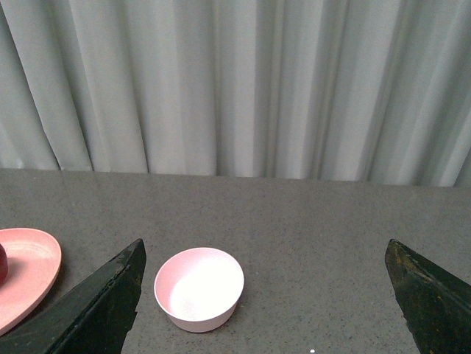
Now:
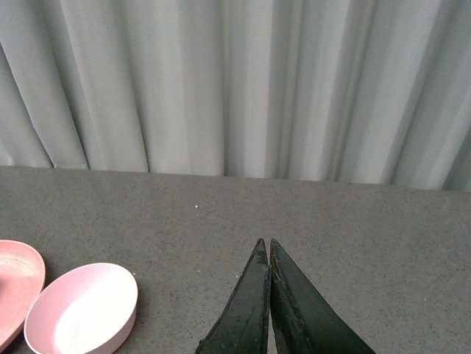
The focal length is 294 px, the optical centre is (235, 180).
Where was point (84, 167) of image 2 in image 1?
[89, 169]
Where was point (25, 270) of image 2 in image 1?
[41, 253]
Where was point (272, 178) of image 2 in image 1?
[260, 176]
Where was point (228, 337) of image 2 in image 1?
on the gripper
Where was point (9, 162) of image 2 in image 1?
[20, 165]
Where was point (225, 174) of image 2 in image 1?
[217, 174]
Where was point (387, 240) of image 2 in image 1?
[359, 226]
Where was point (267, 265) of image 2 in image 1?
on the gripper
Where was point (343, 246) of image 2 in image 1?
[320, 231]
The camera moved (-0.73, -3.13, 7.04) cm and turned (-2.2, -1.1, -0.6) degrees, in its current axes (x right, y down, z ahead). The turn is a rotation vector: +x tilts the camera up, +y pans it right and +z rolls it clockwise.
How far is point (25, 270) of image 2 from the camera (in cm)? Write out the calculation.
Same point in image 1: (41, 253)
Lens distortion: small
Corrected for the turn = (41, 253) rotated by (2.2, 1.1, 0.6) degrees = (50, 238)
Shift in y = 238 − 270 = -32 px
Pixels from centre = 238 − 180 = 58 px
Depth = (focal length × move down − pixels from centre × move ahead) / shift = (294 × (-3.13) − 58 × 7.04) / (-32) = (-920.22 − 408.32) / (-32) = -1328.54 / (-32) = 41.5 cm
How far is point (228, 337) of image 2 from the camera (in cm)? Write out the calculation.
Same point in image 1: it moves with the camera, so can't triangulate
Depth by eye ≈ 6.0 cm
